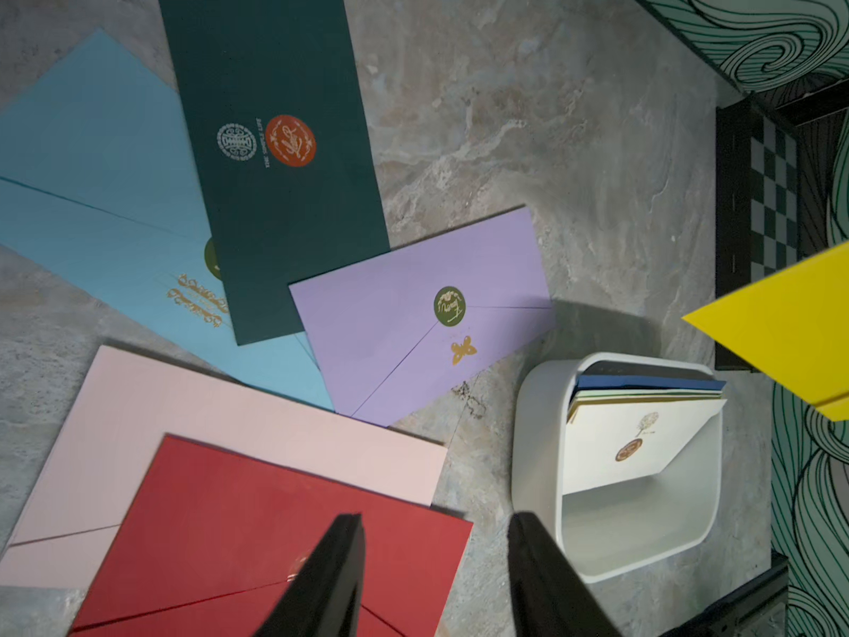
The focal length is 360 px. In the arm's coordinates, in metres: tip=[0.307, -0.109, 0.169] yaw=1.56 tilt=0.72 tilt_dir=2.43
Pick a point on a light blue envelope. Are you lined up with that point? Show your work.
Light blue envelope: at (72, 178)
Where the gripper would land if it went straight down: (316, 420)
Gap right in the picture ≈ -0.121 m
Gap up in the picture ≈ 0.126 m
Picture right, in the arm's axes = (cos(yaw), sin(yaw)) = (cos(1.56), sin(1.56)) = (0.011, 1.000)
Picture up, in the arm's axes = (-sin(yaw), cos(yaw)) = (-1.000, 0.011)
Move = gap right × picture right + gap up × picture up = -0.121 × (0.011, 1.000) + 0.126 × (-1.000, 0.011) = (-0.127, -0.120) m
Goal = tip + move = (0.307, -0.109) + (-0.127, -0.120) = (0.180, -0.229) m
Length of the move = √((-0.127)² + (-0.120)²) = 0.175 m
Lined up (within 0.02 m)? 0.175 ≥ 0.02, so no
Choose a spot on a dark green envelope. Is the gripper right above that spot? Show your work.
Dark green envelope: at (263, 56)
Where the gripper would land if it went straight down: (316, 420)
Gap right in the picture ≈ -0.036 m
Gap up in the picture ≈ 0.215 m
Picture right, in the arm's axes = (cos(yaw), sin(yaw)) = (cos(1.56), sin(1.56)) = (0.011, 1.000)
Picture up, in the arm's axes = (-sin(yaw), cos(yaw)) = (-1.000, 0.011)
Move = gap right × picture right + gap up × picture up = -0.036 × (0.011, 1.000) + 0.215 × (-1.000, 0.011) = (-0.215, -0.034) m
Goal = tip + move = (0.307, -0.109) + (-0.215, -0.034) = (0.092, -0.143) m
Length of the move = √((-0.215)² + (-0.034)²) = 0.218 m
Lined up (within 0.02 m)? 0.218 ≥ 0.02, so no
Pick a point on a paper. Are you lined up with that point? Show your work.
Paper: at (415, 317)
Where the gripper would land if it went straight down: (316, 420)
Gap right in the picture ≈ 0.071 m
Gap up in the picture ≈ 0.066 m
Picture right, in the arm's axes = (cos(yaw), sin(yaw)) = (cos(1.56), sin(1.56)) = (0.011, 1.000)
Picture up, in the arm's axes = (-sin(yaw), cos(yaw)) = (-1.000, 0.011)
Move = gap right × picture right + gap up × picture up = 0.071 × (0.011, 1.000) + 0.066 × (-1.000, 0.011) = (-0.065, 0.072) m
Goal = tip + move = (0.307, -0.109) + (-0.065, 0.072) = (0.242, -0.037) m
Length of the move = √((-0.065)² + 0.072²) = 0.097 m
Lined up (within 0.02 m)? 0.097 ≥ 0.02, so no
